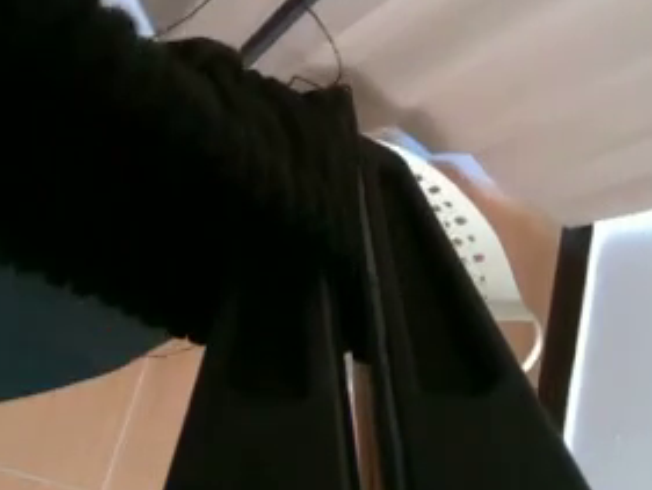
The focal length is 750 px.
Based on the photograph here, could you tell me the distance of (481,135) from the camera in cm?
148.8

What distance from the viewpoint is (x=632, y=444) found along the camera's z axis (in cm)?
142.0

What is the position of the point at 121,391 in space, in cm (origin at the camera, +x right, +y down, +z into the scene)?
(-34.4, 24.6, 126.0)

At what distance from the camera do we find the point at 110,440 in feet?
4.054

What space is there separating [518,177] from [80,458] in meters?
1.018

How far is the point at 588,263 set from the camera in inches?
65.85

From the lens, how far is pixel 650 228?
1.562 m

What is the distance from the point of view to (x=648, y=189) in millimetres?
1492

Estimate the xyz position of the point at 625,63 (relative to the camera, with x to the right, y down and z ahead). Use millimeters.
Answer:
(451, -274, 1149)

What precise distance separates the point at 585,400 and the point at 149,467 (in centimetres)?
86.3

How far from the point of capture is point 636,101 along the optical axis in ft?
4.033

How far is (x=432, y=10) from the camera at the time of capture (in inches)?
45.42

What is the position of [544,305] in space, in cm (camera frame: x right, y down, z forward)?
(48.2, 13.3, 171.6)

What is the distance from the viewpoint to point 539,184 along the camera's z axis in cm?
161.5
